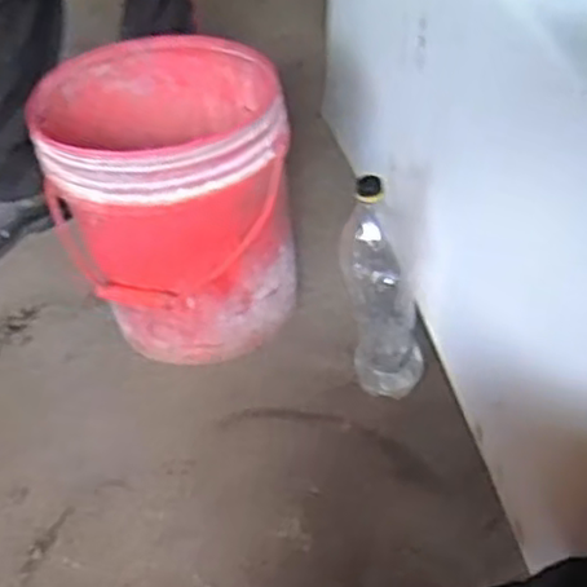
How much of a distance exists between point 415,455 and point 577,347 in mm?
406

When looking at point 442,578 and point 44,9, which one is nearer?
point 442,578

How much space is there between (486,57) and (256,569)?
0.621 meters

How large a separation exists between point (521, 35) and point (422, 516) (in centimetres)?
55.6

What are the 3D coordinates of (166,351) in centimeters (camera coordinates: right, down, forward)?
(-17.9, 8.5, 124.4)

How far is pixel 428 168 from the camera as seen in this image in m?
1.033

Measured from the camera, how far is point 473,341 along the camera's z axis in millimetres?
907

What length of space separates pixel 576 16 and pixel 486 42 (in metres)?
0.099

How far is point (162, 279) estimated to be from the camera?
1135mm

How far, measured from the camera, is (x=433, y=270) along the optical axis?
3.410ft

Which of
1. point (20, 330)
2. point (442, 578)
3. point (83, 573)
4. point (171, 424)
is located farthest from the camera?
point (20, 330)

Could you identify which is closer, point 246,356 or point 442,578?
point 442,578

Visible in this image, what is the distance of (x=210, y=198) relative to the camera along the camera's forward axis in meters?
1.112

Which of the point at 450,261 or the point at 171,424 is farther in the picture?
the point at 171,424

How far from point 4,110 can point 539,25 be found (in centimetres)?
98.5

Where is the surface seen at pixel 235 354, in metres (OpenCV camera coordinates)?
(-0.080, 0.090, 1.233)

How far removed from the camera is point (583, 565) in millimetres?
481

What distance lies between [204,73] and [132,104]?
0.371 feet

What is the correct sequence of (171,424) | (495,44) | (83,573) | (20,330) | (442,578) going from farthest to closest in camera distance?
1. (20,330)
2. (171,424)
3. (83,573)
4. (442,578)
5. (495,44)

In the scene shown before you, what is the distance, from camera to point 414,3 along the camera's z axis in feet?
3.364

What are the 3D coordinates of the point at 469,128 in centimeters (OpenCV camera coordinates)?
(18.8, -17.5, 87.6)

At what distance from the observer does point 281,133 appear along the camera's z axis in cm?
109.0

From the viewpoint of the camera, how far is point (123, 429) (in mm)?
1178
